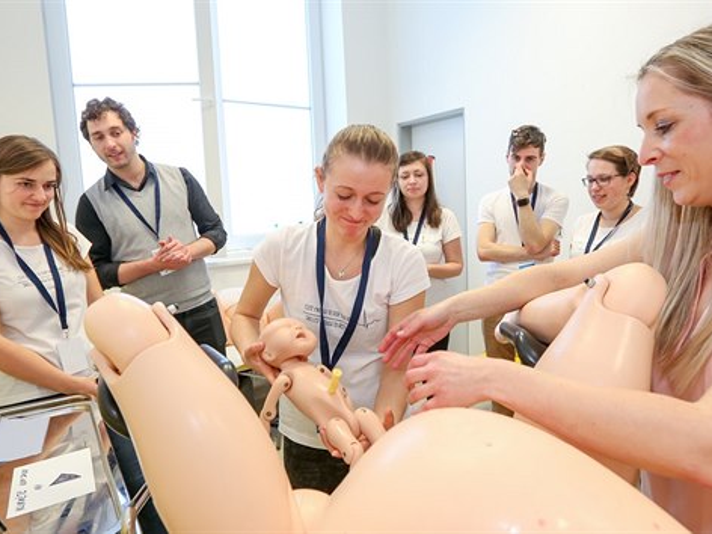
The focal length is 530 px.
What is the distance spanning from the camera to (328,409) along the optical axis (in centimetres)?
89

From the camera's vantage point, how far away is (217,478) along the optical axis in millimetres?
589

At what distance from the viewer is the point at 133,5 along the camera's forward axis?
399 centimetres

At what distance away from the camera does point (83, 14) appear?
3.84 metres

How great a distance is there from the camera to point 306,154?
4868 mm

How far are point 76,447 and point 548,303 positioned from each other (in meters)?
1.23

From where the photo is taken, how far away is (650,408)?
59 cm

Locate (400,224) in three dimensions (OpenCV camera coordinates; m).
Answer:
(0.26, -0.24, 2.99)

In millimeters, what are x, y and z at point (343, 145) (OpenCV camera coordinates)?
(-28, -284, 1242)

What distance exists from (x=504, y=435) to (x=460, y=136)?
161 inches

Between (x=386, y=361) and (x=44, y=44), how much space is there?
3.44 meters

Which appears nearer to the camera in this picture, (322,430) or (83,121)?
(322,430)

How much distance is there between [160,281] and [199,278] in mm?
181

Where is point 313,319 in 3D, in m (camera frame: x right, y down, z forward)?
(-0.11, 0.13, 1.34)

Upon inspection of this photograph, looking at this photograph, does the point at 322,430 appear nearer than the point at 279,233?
Yes

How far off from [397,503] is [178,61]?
4.28 m

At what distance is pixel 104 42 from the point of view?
12.9 feet

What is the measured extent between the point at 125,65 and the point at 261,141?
3.68 ft

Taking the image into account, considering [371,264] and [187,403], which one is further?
[371,264]

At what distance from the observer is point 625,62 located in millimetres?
2970

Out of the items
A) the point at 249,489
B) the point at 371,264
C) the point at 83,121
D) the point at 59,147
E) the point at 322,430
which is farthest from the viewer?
the point at 59,147

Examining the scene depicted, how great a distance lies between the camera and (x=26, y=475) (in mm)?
1276

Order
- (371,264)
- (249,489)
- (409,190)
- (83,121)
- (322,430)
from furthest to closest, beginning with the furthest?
(409,190)
(83,121)
(371,264)
(322,430)
(249,489)
